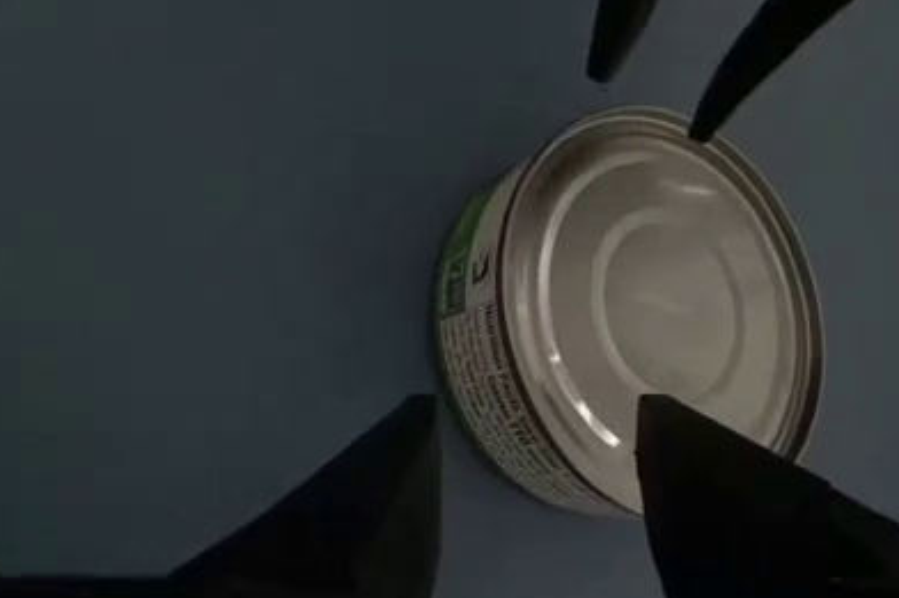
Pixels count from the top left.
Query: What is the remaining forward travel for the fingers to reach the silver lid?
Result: Approx. 1.7 inches.
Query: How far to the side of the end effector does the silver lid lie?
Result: 1.0 inches right.
